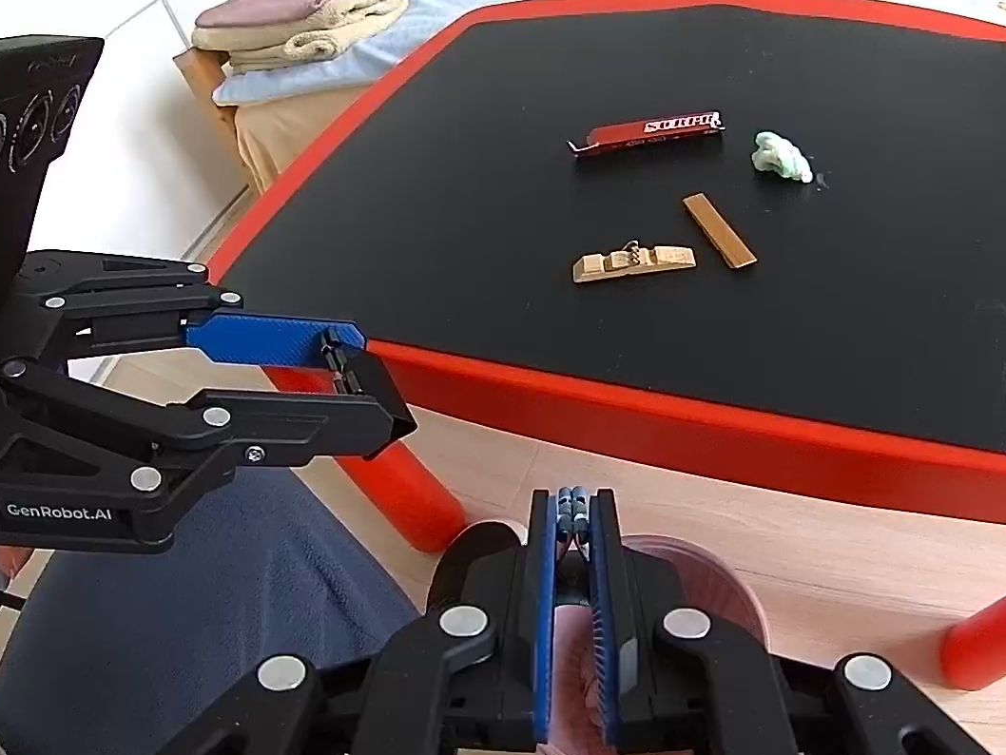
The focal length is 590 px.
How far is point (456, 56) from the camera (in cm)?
52.3
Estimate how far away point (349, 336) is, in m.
0.180
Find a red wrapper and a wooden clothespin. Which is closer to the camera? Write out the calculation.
Red wrapper: pixel (696, 124), depth ≈ 33.0 cm
Wooden clothespin: pixel (632, 257), depth ≈ 27.4 cm
Compare the depths: 27.4 < 33.0
Answer: wooden clothespin
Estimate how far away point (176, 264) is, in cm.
17.7
